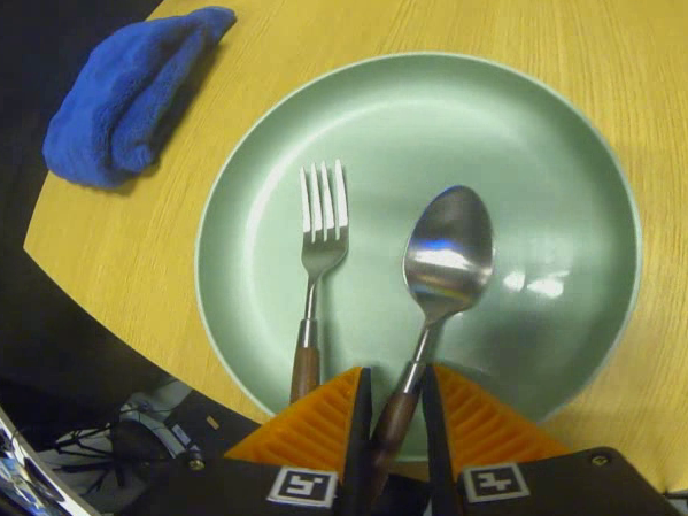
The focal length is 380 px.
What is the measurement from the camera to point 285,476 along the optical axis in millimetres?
66

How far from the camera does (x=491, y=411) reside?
93 mm

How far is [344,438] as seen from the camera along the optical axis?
89mm

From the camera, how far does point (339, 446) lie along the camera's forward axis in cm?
8.5

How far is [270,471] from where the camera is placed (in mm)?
67

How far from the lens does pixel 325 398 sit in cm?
11.3

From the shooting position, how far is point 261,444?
8.4 centimetres
